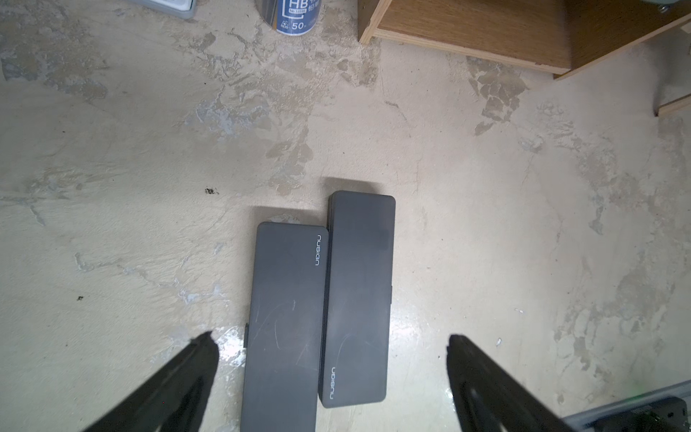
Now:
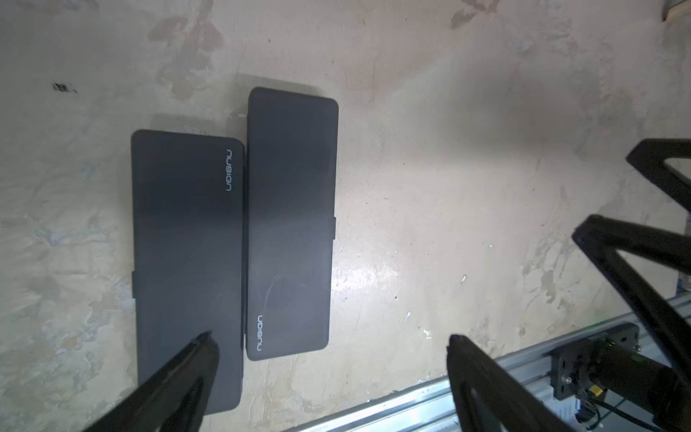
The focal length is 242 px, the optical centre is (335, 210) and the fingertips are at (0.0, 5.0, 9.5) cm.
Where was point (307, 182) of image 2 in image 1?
[372, 259]
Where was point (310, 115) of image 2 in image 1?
[375, 209]
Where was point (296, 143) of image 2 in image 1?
[365, 230]
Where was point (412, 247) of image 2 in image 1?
[451, 311]
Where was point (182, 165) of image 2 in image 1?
[288, 247]
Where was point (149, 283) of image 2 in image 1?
[257, 337]
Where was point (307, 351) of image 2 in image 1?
[365, 403]
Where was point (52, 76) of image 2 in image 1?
[205, 184]
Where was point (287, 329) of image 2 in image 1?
[354, 381]
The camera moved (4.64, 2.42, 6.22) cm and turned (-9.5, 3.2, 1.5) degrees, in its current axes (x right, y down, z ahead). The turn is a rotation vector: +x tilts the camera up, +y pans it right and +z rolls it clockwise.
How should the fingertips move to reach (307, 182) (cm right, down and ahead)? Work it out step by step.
In image 1: (372, 259)
Lens distortion: small
Without the rotation = (372, 259) rotated by (9.5, -3.2, -1.5) degrees = (358, 217)
Shift in x = 358 − 307 = 51 px
Pixels from centre = 358 − 335 = 23 px
Depth = (focal length × move right − pixels from centre × move ahead) / shift = (242 × 4.64 − 23 × 6.22) / 51 = (1122.88 − 143.06) / 51 = 979.82 / 51 = 19.2 cm
Right of the camera ≈ -2.2 cm
Down from the camera ≈ -2.0 cm
Offset = (right, down, depth) − fingertips = (-2.2, -2.0, 19.2) − (0.0, 5.0, 9.5) = (-2.2, -7.0, 9.7) cm
Between the fingers? no
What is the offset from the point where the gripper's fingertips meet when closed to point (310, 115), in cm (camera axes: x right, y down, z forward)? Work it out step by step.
In image 1: (375, 209)
Lens distortion: small, but non-square pixels can throw off triangulation
Depth ≈ 18.5 cm
Right of the camera ≈ -1.9 cm
Down from the camera ≈ -6.8 cm
Offset = (right, down, depth) − fingertips = (-1.9, -6.8, 18.5) − (0.0, 5.0, 9.5) = (-1.9, -11.8, 9.0) cm
Between the fingers? no
